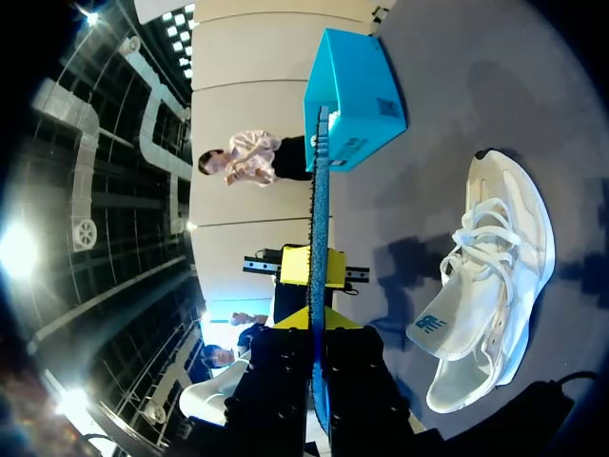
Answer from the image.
The difference in camera distance, the spot at pixel <184, 210> minus the spot at pixel <471, 277>, is four hundred seventy centimetres.
The spot at pixel <449, 281> appears at a camera distance of fifteen centimetres.
Along the camera's viewing axis, the spot at pixel <230, 309> is one hundred ninety centimetres out.
Between the spot at pixel <293, 202> and the spot at pixel <310, 108>, the one closer to the camera is the spot at pixel <310, 108>.
The distance of the spot at pixel <230, 309> from the spot at pixel <471, 277> is about two hundred twenty-two centimetres.
